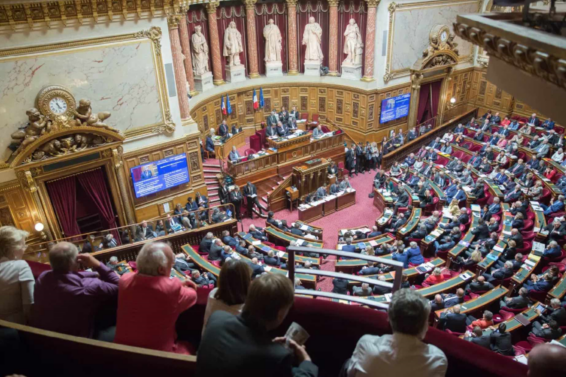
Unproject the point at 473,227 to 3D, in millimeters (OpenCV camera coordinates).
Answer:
(5192, 1064, 11314)

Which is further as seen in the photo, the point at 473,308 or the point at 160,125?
the point at 160,125

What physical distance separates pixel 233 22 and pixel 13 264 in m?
16.2

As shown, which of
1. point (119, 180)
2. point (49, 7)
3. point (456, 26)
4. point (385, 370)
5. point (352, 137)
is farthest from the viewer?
point (352, 137)

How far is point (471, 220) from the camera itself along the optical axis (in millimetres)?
12159

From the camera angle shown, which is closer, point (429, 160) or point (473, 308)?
point (473, 308)

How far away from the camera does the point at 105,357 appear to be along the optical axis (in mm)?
2515

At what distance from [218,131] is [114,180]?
20.6ft

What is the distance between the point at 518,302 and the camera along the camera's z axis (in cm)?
823

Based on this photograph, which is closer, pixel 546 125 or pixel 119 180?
pixel 119 180

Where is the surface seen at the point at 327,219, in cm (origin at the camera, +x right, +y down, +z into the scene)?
(155, 108, 1443)

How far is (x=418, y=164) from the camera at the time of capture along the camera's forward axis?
1590cm

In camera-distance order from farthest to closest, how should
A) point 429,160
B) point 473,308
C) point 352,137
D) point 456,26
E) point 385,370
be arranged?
point 352,137 > point 429,160 > point 473,308 > point 456,26 > point 385,370

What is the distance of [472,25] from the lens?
119 inches

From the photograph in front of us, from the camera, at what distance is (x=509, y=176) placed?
13.5 metres

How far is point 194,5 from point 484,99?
14.5 meters

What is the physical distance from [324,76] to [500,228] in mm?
10310

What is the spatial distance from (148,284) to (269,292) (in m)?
1.10

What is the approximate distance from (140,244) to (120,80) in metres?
4.55

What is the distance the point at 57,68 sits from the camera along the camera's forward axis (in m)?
10.4

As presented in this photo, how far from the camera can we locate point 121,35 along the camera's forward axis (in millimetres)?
11169

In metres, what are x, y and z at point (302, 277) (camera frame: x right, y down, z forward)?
(0.46, 2.12, 9.88)

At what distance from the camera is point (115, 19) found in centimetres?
1098
